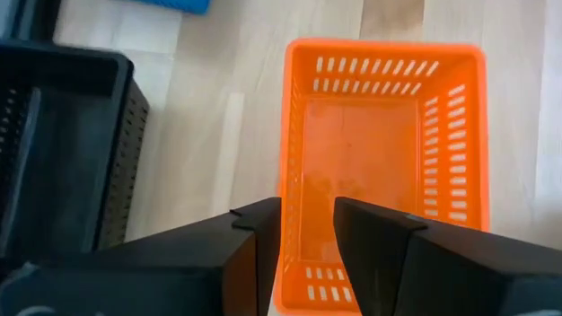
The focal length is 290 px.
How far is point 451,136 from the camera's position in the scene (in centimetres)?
18.1

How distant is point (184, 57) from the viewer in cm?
22.5

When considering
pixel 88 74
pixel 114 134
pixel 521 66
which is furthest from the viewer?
pixel 521 66

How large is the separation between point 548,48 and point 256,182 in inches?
9.55

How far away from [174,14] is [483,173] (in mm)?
241

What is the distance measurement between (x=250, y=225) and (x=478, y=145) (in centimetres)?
15.3

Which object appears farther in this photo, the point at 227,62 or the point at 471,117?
the point at 227,62

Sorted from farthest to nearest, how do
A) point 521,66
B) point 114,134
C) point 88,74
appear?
point 521,66
point 88,74
point 114,134

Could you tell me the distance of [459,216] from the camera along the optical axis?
172mm

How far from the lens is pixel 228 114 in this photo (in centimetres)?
21.8

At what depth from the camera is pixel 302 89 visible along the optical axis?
8.09 inches

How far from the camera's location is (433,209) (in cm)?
19.5

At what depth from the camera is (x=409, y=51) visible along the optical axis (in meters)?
0.157

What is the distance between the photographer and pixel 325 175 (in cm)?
20.9

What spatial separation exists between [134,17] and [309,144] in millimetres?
172

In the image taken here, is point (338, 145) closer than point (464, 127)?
No

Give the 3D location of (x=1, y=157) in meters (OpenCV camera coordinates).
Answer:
(-0.198, 0.000, 0.205)

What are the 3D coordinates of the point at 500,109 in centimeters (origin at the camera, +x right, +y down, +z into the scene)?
(16.3, -3.6, 21.3)

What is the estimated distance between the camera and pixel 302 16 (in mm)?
226

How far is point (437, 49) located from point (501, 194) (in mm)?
121

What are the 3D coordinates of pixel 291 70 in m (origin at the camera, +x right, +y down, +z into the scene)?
(0.006, -0.047, 0.157)

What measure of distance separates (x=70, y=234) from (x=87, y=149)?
0.062 m
